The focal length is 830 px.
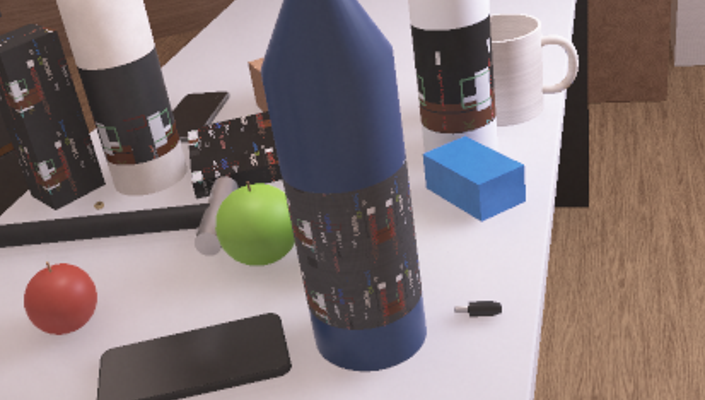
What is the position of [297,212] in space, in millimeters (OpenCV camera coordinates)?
(-38, 9, 573)

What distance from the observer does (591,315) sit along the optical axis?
1.589 meters

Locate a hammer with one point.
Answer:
(116, 224)

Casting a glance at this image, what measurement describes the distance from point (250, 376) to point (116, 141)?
1.224 feet

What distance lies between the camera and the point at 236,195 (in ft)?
2.427

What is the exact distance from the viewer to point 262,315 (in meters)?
0.686

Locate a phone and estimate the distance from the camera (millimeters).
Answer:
(192, 363), 644 millimeters

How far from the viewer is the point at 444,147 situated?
830mm

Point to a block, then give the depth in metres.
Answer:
[475,178], 0.771 metres

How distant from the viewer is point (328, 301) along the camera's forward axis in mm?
600

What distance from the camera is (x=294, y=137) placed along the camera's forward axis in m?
0.535

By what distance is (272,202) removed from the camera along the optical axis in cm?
73.1

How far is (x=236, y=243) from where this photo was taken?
2.383 ft

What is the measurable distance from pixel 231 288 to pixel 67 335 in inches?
5.95

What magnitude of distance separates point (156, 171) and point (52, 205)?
13.0 centimetres

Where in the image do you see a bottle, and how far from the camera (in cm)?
[116, 60], 83.7 cm

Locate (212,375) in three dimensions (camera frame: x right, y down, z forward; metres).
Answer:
(-0.108, 0.135, 0.629)

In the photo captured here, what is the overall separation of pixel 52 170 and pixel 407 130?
407 mm
